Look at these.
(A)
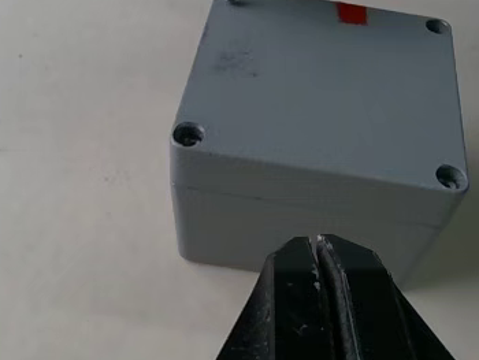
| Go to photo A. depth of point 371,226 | 15cm |
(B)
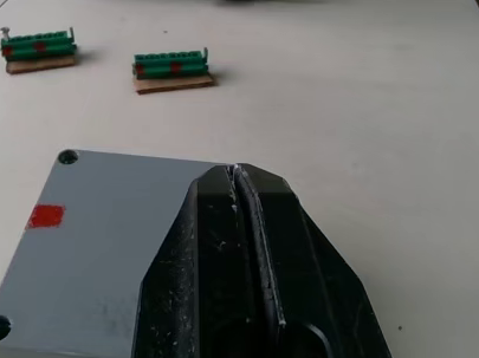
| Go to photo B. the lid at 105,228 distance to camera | 16cm |
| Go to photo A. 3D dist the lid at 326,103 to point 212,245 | 6cm |
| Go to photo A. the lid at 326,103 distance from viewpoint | 15cm |
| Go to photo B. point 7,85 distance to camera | 29cm |
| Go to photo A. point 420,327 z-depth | 7cm |
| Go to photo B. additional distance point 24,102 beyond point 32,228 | 12cm |
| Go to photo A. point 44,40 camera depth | 24cm |
